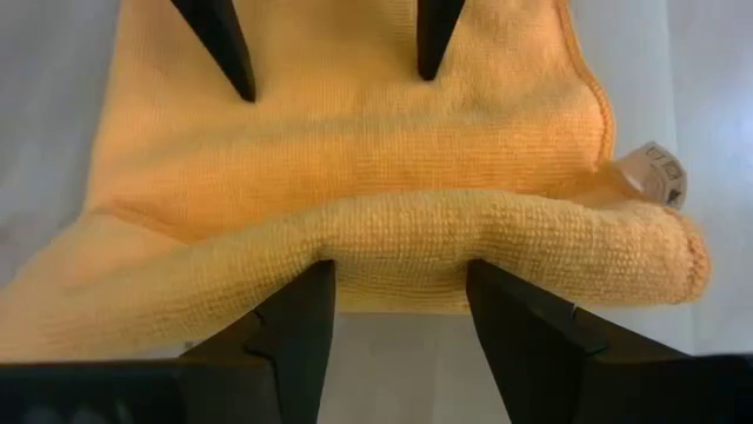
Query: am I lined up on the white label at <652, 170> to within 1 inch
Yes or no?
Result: No
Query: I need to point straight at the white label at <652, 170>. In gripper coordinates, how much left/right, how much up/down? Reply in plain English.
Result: The alignment correction needed for the white label at <652, 170> in gripper coordinates is 81 millimeters to the right and 25 millimeters up.
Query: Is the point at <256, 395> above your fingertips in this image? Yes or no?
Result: No.
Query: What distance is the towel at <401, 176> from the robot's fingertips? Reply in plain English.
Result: The gap from the gripper tips to the towel at <401, 176> is around 45 millimeters.
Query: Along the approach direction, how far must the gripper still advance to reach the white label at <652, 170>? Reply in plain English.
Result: Ignoring sideways offset, the white label at <652, 170> is ahead of the fingertips along the gripper's pointing direction by 27 millimeters.
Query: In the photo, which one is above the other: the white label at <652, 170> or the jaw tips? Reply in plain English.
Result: The white label at <652, 170> appears above the jaw tips in the photo.
